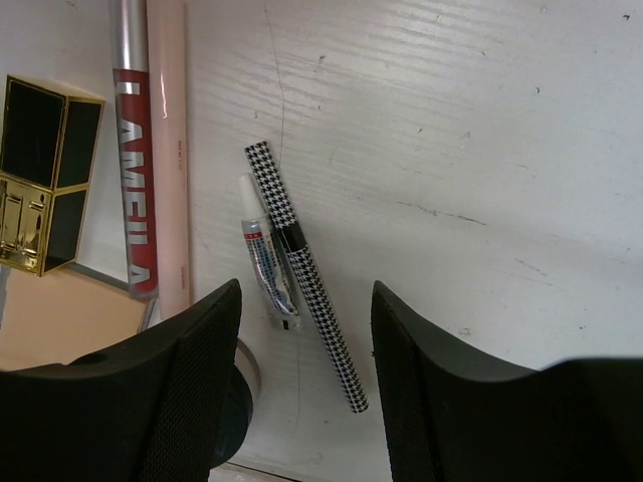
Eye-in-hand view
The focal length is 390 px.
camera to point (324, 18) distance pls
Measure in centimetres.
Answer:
~14.6cm
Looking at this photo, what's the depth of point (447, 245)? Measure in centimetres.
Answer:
~16.6cm
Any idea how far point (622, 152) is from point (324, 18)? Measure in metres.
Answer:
~0.127m
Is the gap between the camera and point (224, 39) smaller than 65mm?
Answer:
No
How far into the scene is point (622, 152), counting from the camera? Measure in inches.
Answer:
~6.0in
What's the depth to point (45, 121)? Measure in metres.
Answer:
~0.141m
